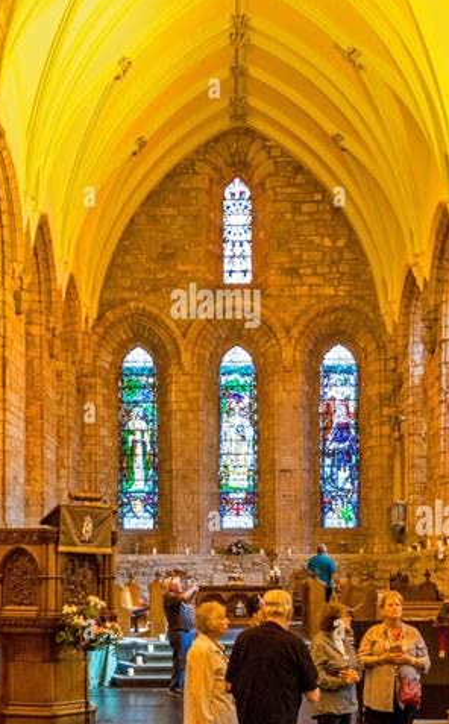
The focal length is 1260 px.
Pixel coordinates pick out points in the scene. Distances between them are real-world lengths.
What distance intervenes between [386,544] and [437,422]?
522cm

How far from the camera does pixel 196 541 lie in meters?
27.5

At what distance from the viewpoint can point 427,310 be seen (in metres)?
22.7

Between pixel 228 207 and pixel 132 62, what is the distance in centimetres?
682

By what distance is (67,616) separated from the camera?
11515 millimetres

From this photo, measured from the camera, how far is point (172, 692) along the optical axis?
15036 millimetres

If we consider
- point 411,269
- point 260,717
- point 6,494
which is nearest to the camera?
point 260,717

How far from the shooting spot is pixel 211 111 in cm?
2766

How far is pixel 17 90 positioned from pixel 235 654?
47.9 ft

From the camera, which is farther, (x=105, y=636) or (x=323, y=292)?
(x=323, y=292)

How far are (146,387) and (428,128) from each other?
1062cm

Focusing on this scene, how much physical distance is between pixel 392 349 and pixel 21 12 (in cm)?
1232

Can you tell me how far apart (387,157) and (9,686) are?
48.8 feet

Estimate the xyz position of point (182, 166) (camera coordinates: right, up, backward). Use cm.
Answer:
(-95, 445, -2867)

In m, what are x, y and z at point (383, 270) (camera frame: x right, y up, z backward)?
(3.40, 1.96, -27.13)

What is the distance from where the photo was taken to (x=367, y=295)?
2794 cm

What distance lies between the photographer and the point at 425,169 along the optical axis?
22684 millimetres

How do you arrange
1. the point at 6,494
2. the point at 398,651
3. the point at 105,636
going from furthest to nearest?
the point at 6,494 > the point at 105,636 > the point at 398,651

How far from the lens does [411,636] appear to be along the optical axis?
28.1ft

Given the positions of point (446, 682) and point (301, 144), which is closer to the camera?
point (446, 682)

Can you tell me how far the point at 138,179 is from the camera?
2759 centimetres

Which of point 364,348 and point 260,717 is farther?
point 364,348

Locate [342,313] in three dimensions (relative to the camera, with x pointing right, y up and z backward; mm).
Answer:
(2617, 1082, -28132)
